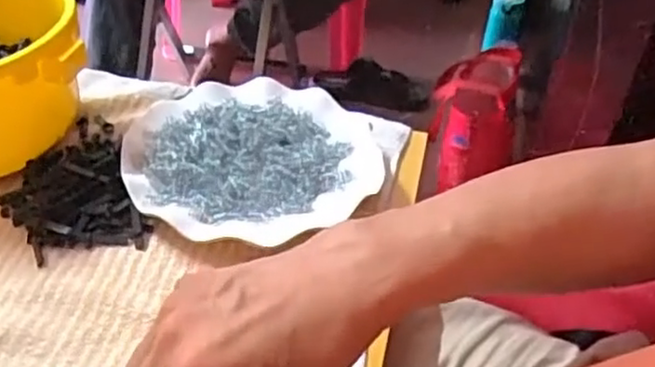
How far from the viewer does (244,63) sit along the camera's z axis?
4.702 feet

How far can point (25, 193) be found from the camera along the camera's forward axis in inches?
18.15

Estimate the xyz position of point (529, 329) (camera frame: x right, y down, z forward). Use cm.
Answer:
(13.4, 9.8, 47.8)

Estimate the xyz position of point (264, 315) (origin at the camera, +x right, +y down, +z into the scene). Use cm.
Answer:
(-2.7, 5.7, 29.3)

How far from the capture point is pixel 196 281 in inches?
12.55

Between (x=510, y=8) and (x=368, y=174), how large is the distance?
1.144 meters

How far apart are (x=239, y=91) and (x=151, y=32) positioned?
882 mm

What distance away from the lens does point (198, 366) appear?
27.0 centimetres

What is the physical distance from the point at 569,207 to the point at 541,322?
151 millimetres

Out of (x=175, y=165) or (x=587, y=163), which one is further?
(x=175, y=165)

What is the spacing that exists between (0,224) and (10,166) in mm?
46

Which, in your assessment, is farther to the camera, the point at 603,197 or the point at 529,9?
the point at 529,9

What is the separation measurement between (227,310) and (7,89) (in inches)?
9.62

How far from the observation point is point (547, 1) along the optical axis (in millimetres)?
1517

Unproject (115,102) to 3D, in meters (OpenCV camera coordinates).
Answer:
(-0.181, -0.069, 0.563)

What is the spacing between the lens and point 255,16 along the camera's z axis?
1.376m

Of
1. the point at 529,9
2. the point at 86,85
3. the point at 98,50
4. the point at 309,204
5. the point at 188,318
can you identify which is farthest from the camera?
the point at 529,9

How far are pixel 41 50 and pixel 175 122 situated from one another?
11.8 centimetres

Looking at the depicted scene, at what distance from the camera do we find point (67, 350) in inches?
14.92

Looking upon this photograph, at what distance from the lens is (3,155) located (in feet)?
1.522

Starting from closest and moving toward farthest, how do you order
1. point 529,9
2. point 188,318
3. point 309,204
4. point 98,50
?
point 188,318, point 309,204, point 98,50, point 529,9

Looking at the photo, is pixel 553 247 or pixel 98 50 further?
pixel 98 50

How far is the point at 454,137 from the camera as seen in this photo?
1.131 m
